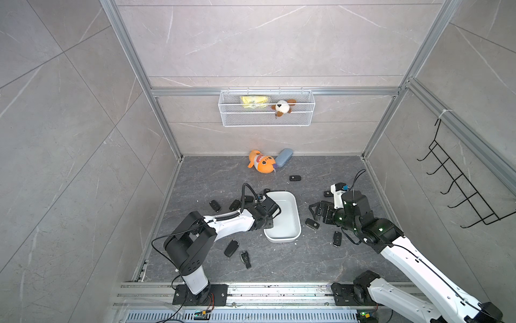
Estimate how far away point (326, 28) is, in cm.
75.3
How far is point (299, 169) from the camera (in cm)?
116.6
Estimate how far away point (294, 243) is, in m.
0.88
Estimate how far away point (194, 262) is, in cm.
46.7
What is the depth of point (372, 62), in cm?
86.3
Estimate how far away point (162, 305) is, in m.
0.73
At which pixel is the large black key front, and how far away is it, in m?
(232, 247), 0.866 m
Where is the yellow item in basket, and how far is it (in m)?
(247, 101), 0.856 m
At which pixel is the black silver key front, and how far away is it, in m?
(245, 257), 0.831 m
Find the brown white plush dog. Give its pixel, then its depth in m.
(282, 106), 0.872 m
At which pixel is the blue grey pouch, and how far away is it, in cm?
(285, 155), 119.7 cm
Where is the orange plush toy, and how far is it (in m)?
(262, 163), 1.074 m
